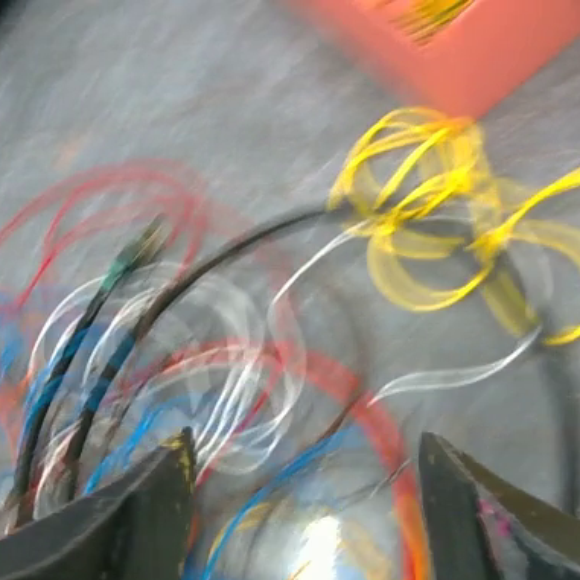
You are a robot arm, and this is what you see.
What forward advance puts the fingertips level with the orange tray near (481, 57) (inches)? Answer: 7.8
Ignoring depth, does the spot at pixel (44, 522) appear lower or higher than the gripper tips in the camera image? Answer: lower
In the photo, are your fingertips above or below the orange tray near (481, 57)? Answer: below
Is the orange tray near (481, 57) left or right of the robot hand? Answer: right
